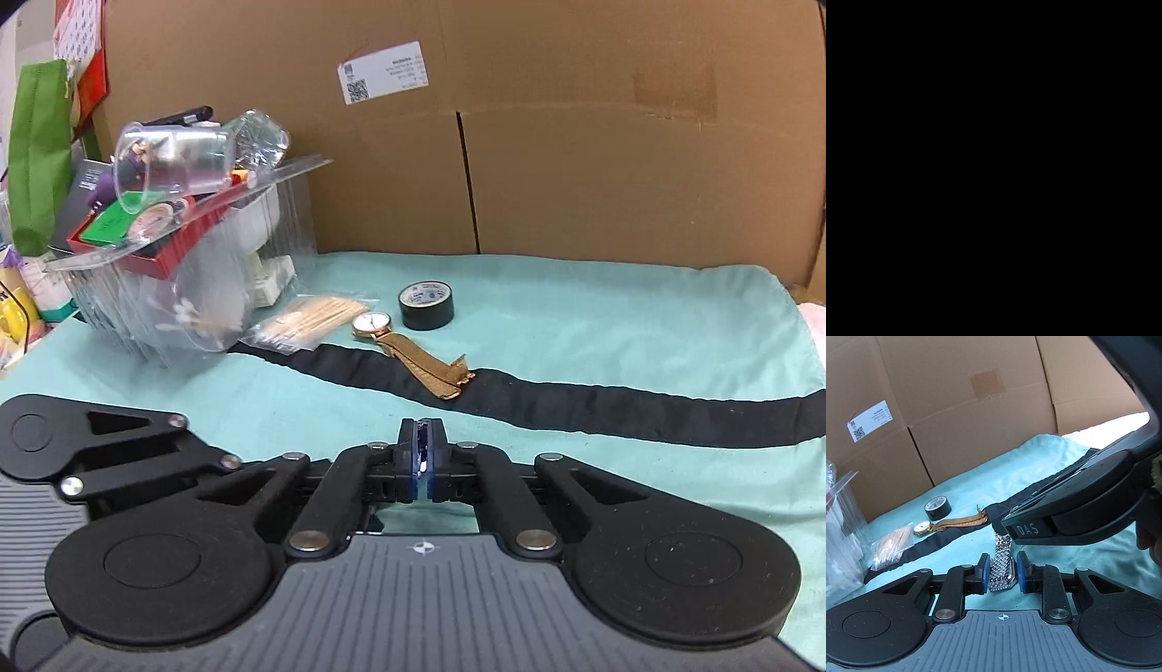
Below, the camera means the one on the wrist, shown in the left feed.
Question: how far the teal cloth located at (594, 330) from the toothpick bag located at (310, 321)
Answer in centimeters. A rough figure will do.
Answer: 20 cm

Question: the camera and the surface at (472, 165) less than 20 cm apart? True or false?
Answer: false

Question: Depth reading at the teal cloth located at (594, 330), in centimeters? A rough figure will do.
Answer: 24 cm

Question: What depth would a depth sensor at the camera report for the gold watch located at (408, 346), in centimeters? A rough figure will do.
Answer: 25 cm

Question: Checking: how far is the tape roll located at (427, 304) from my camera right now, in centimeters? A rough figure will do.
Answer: 26 cm

